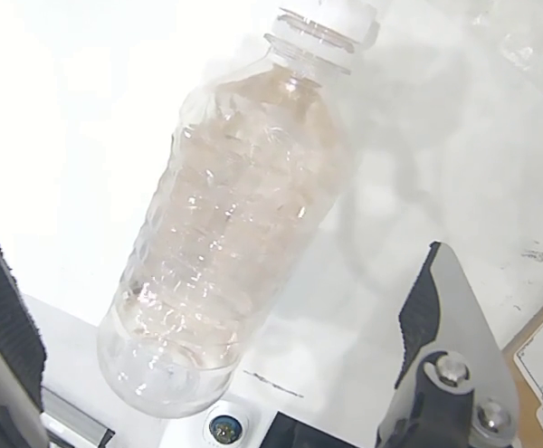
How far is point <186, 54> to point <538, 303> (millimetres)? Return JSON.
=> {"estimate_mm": 195}
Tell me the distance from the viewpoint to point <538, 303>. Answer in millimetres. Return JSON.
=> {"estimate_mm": 212}
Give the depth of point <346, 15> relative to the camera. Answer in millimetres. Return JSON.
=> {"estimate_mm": 132}
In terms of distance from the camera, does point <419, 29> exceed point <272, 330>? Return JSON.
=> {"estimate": false}
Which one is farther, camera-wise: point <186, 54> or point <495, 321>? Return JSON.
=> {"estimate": "point <495, 321>"}
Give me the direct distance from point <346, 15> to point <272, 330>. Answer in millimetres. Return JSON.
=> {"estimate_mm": 161}
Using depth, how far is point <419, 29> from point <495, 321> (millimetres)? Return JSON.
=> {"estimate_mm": 140}
